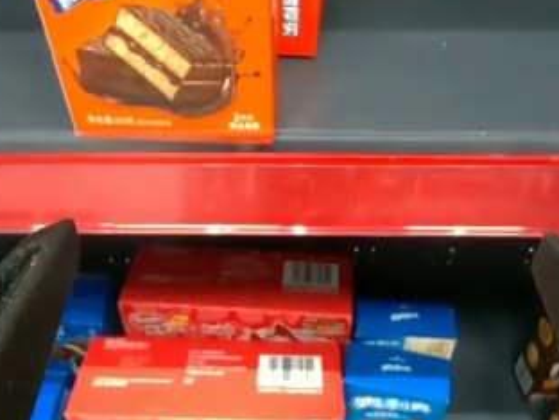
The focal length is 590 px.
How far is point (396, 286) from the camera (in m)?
0.764
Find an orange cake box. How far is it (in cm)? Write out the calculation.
Position in the image: (158, 15)
Endpoints: (51, 46), (275, 46)
Span in the image = 275 - 51 = 224 px
Actual span ≈ 10.5 cm
Depth = focal length · actual span / span in the image = 590 · 10.5 / 224 = 27.7 cm
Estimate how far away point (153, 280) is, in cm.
59.8
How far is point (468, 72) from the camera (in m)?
0.341
